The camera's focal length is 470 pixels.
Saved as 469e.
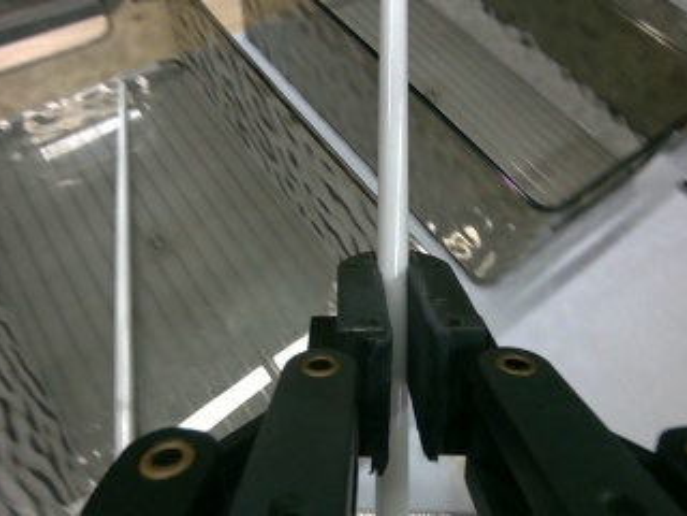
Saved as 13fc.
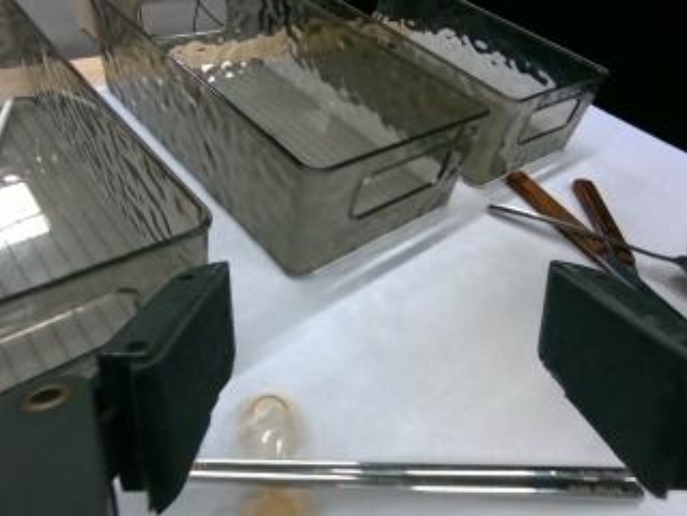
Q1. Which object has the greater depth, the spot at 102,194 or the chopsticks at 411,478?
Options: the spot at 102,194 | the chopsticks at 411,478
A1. the spot at 102,194

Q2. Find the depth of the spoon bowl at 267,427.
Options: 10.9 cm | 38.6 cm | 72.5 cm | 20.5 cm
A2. 20.5 cm

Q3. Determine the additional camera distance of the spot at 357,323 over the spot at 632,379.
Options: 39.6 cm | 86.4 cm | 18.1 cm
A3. 18.1 cm

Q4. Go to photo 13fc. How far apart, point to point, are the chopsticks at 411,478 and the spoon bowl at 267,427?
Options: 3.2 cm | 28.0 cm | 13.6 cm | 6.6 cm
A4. 6.6 cm

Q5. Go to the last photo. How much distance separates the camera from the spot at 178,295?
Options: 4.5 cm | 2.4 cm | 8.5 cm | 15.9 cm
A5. 8.5 cm

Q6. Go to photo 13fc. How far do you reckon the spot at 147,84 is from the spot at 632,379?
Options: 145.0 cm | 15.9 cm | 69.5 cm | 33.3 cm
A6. 33.3 cm

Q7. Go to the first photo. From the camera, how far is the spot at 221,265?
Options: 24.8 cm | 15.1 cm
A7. 24.8 cm

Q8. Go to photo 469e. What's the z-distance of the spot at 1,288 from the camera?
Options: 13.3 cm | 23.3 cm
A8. 23.3 cm

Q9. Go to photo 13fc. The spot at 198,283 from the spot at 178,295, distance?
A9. 0.6 cm

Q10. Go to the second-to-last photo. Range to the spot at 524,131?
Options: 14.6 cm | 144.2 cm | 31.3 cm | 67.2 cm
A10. 31.3 cm

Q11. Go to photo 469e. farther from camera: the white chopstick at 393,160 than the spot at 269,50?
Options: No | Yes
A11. No

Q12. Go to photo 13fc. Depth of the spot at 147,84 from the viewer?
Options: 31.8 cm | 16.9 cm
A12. 31.8 cm

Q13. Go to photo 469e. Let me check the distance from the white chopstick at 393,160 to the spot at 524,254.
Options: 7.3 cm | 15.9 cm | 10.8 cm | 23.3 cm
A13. 15.9 cm

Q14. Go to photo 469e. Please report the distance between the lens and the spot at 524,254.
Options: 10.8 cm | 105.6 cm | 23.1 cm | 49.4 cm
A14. 23.1 cm

